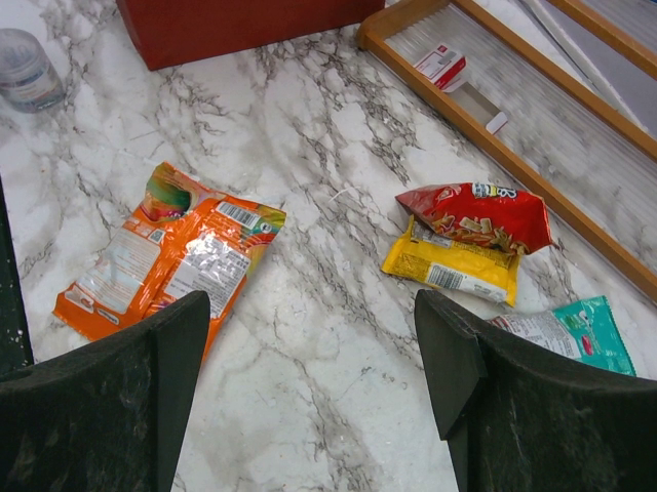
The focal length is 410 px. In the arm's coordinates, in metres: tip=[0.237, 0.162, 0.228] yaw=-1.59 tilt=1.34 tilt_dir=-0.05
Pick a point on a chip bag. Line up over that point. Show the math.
Chip bag: pixel (192, 236)
Spot straight below the gripper: (287, 380)
Offset right in the picture ≈ -0.084 m
Offset up in the picture ≈ 0.109 m
Picture right, in the arm's axes = (cos(yaw), sin(yaw)) = (cos(-1.59), sin(-1.59)) = (-0.019, -1.000)
Picture up, in the arm's axes = (-sin(yaw), cos(yaw)) = (1.000, -0.019)
Move = offset right · picture right + offset up · picture up = -0.084 · (-0.019, -1.000) + 0.109 · (1.000, -0.019) = (0.111, 0.082) m
New position = tip + move = (0.237, 0.162) + (0.111, 0.082) = (0.348, 0.244) m
Length of the move = √(0.111² + 0.082²) = 0.138 m
Lined up to begin with (within 0.02 m)? 0.138 ≥ 0.02, so no
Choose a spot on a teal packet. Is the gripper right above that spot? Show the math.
Teal packet: pixel (580, 330)
Spot straight below the gripper: (287, 380)
Offset right in the picture ≈ 0.262 m
Offset up in the picture ≈ 0.041 m
Picture right, in the arm's axes = (cos(yaw), sin(yaw)) = (cos(-1.59), sin(-1.59)) = (-0.019, -1.000)
Picture up, in the arm's axes = (-sin(yaw), cos(yaw)) = (1.000, -0.019)
Move = offset right · picture right + offset up · picture up = 0.262 · (-0.019, -1.000) + 0.041 · (1.000, -0.019) = (0.036, -0.263) m
New position = tip + move = (0.237, 0.162) + (0.036, -0.263) = (0.273, -0.101) m
Length of the move = √(0.036² + (-0.263)²) = 0.265 m
Lined up (within 0.02 m)? 0.265 ≥ 0.02, so no
